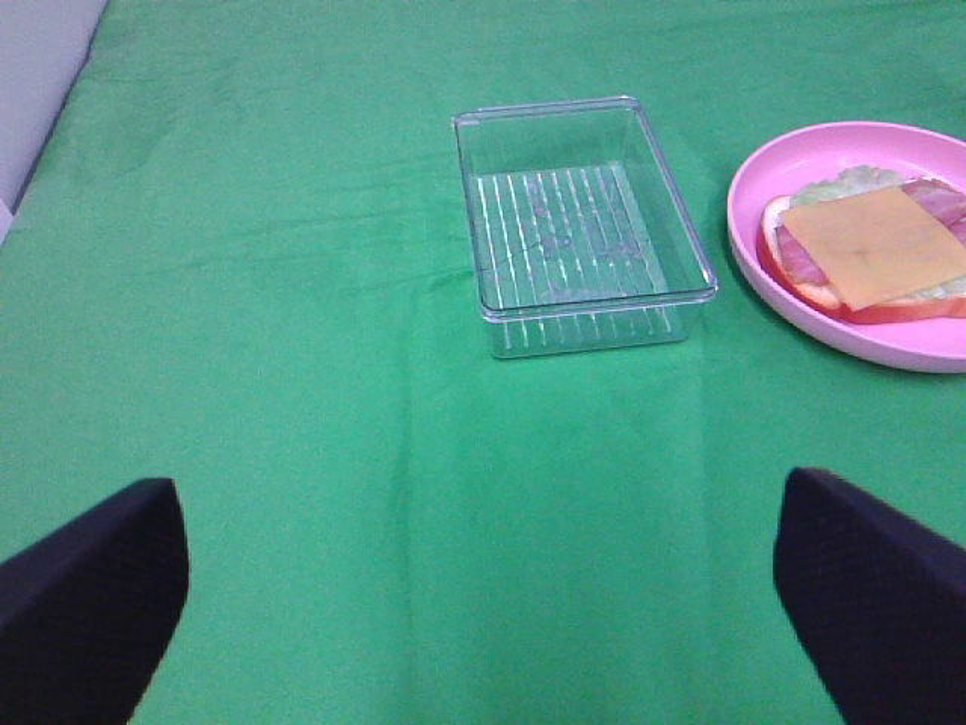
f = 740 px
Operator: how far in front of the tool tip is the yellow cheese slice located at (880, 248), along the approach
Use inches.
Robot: 13.2
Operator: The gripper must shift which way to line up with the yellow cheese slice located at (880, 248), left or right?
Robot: right
